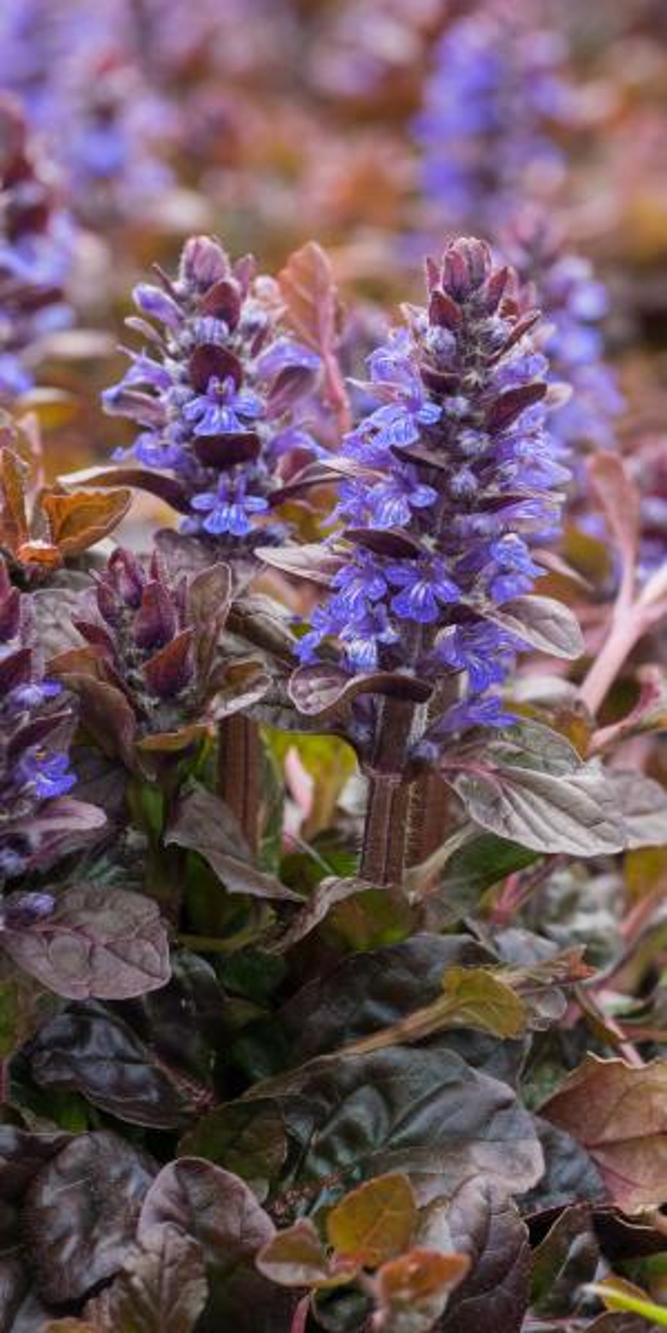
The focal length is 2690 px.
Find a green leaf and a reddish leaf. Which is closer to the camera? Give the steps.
Green leaf: at (401, 1120), depth: about 45.2 cm
Reddish leaf: at (310, 296), depth: about 50.5 cm
Compare the depths: 45.2 < 50.5
Closer: green leaf
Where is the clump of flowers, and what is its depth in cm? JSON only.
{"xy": [448, 489], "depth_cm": 42.5}
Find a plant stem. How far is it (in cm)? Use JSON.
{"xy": [387, 796], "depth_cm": 44.7}
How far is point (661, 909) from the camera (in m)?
0.529
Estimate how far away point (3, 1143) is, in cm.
43.1
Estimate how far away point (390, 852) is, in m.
0.453
